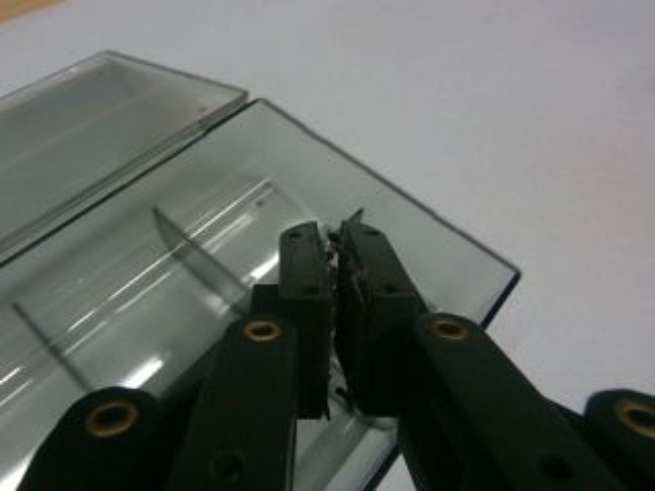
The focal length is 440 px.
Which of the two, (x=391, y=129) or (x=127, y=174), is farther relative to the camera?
(x=391, y=129)

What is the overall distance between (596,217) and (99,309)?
24.2 cm

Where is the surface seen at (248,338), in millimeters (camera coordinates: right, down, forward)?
(-12, 15, 69)

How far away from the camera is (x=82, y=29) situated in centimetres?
25.7

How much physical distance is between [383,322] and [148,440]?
4.2cm

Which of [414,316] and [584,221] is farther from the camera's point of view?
[584,221]

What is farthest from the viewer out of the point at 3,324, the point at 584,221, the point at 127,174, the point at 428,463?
the point at 584,221

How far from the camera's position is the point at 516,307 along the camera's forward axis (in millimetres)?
200

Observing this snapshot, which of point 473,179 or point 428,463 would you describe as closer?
point 428,463

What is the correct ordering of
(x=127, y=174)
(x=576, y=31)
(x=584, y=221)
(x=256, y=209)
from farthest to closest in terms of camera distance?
(x=576, y=31) > (x=584, y=221) > (x=256, y=209) > (x=127, y=174)

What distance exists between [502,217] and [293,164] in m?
0.107

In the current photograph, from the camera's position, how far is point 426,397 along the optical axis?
6.8 centimetres

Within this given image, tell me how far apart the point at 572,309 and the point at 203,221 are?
6.61 inches

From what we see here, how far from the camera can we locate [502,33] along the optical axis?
1.082 feet

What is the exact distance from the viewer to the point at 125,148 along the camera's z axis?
21.1cm

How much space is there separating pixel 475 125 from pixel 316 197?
0.115 m

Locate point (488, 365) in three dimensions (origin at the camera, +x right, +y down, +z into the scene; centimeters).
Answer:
(2.3, 1.7, 6.6)

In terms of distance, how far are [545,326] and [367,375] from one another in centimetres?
14.7

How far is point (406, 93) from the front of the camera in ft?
0.895

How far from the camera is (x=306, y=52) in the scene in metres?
0.280

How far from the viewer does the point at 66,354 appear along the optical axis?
0.503ft

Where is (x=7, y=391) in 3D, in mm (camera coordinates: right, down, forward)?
(-111, 51, 143)

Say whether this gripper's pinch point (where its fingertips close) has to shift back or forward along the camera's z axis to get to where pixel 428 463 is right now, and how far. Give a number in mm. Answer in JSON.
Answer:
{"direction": "back", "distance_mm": 44}

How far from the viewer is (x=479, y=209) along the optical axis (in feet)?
0.752

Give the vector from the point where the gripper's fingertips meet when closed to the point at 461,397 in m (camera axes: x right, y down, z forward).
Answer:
(0.018, 0.013, -0.054)

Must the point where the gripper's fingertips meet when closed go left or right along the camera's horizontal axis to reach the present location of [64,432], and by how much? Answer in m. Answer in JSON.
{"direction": "left", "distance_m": 0.033}

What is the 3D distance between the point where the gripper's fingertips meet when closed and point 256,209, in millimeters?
101
